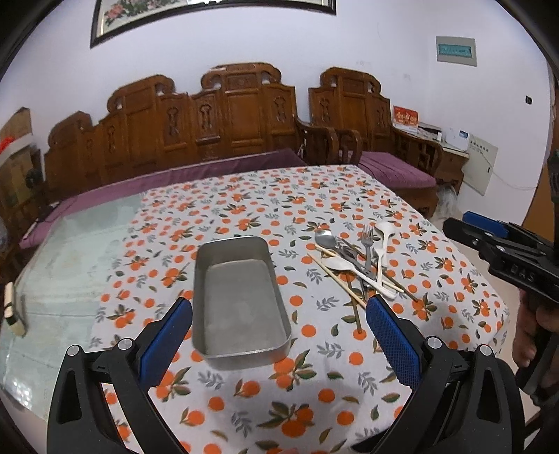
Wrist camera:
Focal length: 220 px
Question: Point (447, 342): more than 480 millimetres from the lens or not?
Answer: No

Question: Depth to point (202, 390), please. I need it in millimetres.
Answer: 213 millimetres

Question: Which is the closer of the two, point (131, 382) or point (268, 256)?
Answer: Point (131, 382)

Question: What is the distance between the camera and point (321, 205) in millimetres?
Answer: 568 millimetres

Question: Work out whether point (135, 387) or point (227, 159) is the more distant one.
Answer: Point (227, 159)

